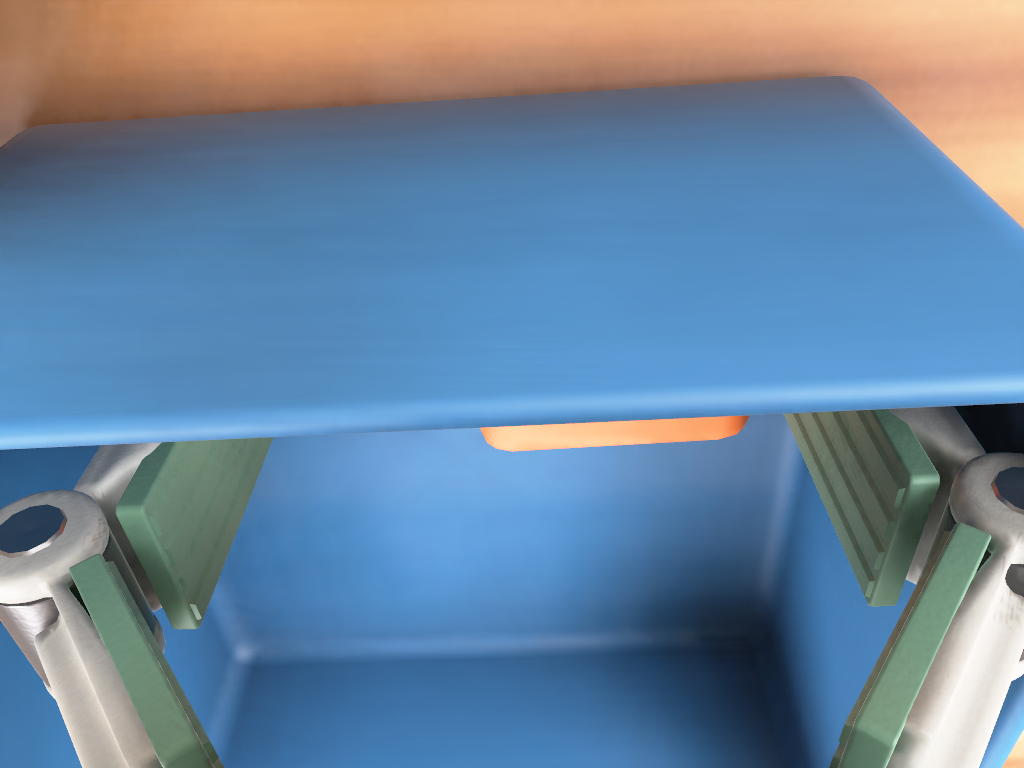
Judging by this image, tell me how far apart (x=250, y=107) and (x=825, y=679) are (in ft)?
0.549

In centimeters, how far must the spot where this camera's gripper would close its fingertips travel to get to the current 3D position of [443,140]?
3.9

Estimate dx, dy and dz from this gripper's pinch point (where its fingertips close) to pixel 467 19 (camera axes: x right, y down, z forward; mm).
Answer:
(-9, -60, 5)

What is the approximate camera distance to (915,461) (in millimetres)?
98

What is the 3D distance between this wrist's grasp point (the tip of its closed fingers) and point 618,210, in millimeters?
38

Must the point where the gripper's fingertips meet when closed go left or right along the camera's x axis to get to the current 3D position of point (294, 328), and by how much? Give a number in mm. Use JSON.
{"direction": "left", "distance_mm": 25}

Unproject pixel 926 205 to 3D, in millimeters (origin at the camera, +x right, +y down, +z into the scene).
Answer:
(51, -22, 102)

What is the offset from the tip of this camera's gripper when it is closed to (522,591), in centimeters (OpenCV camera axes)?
(0.1, 5.8, 8.8)

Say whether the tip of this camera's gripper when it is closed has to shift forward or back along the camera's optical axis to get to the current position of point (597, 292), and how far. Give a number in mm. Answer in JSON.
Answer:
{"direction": "back", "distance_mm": 46}

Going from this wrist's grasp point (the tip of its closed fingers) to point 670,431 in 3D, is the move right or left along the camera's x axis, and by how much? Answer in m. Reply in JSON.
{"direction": "right", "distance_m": 0.026}

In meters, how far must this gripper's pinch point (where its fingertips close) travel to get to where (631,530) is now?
0.088

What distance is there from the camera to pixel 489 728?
0.218 m

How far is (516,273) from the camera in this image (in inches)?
3.75

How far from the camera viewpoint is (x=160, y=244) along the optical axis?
0.107 meters

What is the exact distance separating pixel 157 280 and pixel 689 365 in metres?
0.064

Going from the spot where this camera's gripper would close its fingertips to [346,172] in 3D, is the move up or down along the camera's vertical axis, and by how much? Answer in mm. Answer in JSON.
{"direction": "up", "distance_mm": 29}

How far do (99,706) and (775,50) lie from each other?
0.140 meters

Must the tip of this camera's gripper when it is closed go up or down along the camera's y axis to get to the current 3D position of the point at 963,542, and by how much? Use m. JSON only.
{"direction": "down", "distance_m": 0.019}

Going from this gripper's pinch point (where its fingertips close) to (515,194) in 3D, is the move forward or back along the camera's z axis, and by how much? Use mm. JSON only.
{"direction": "back", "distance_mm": 24}

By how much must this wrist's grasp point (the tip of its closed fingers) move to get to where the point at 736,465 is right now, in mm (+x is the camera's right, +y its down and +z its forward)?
(51, 21, 59)
